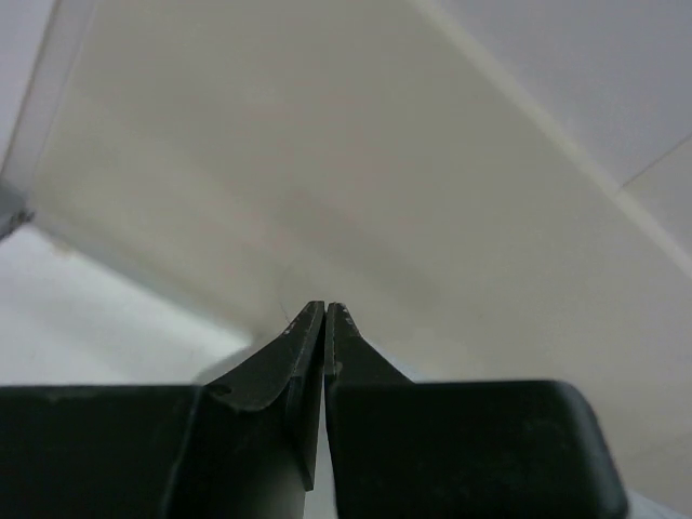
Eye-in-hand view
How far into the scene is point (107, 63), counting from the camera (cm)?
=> 47.8 cm.
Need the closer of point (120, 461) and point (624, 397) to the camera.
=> Point (120, 461).
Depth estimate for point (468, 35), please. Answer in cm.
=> 42.4 cm.
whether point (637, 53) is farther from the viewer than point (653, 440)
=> No.
